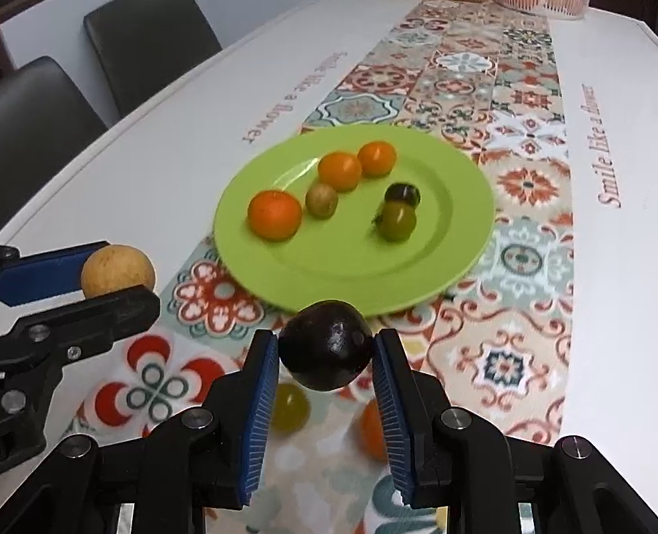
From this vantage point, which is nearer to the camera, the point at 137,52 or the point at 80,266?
the point at 80,266

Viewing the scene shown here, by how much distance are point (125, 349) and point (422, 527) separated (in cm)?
22.7

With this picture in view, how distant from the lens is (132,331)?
130 mm

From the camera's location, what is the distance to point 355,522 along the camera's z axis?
18.3cm

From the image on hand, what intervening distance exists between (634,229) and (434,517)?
0.917 feet

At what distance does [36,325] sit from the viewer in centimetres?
9.7

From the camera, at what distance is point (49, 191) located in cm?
43.0

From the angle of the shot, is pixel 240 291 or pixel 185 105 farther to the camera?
pixel 185 105

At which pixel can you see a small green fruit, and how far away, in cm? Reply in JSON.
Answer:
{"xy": [289, 408], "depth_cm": 21.2}

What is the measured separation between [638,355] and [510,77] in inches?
16.45

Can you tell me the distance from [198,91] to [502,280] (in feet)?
1.679

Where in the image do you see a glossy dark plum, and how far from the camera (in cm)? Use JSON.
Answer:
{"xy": [327, 346], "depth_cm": 11.6}

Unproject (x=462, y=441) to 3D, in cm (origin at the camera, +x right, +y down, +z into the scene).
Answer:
(2.6, 3.5, 7.4)

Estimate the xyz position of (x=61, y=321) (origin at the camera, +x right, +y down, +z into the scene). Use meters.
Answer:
(-0.080, 0.018, 0.104)

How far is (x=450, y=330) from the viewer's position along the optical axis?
0.253 metres

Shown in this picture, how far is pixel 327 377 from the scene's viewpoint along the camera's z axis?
119mm

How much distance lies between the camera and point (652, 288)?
242 millimetres

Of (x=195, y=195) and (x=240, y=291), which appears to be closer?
(x=240, y=291)

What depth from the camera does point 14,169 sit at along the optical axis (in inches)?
25.64
